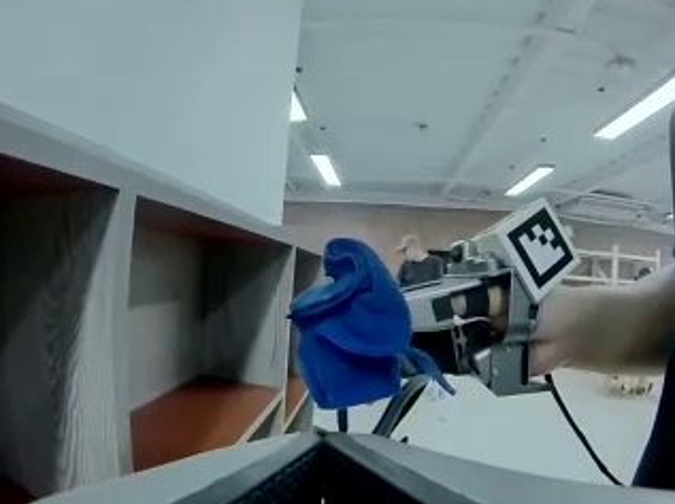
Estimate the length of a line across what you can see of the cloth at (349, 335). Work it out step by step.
True span ≈ 9.3 cm
Edges: (299, 361), (407, 307)
Span in the image = √((407 - 299)² + (361 - 307)²) = 121 px
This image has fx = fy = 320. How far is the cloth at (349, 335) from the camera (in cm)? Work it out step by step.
Depth = focal length × true span / span in the image = 320 × 9.3 / 121 = 24.6 cm
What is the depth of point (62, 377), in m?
0.14
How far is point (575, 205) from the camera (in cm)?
399.8
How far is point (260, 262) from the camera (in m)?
0.45
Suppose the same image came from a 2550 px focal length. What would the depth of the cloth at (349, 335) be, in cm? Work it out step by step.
Depth = focal length × true span / span in the image = 2550 × 9.3 / 121 = 196.0 cm
